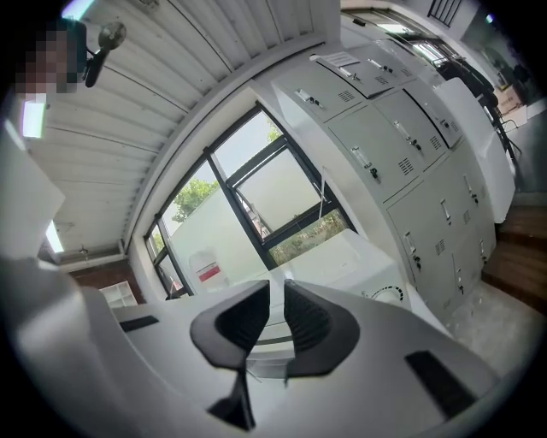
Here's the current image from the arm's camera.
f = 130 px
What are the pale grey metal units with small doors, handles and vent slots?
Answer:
They are metal storage lockers.
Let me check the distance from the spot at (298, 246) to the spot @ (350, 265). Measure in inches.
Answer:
49.1 inches
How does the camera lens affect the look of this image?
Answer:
Strong fisheye distortion with dark corners
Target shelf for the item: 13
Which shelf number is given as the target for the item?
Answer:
The target shelf number is 13.
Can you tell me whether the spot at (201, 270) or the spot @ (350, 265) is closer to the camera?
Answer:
the spot @ (350, 265)
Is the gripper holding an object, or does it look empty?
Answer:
It looks empty
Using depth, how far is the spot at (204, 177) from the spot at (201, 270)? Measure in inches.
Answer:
52.1 inches
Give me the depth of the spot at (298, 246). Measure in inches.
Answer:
55.2 inches
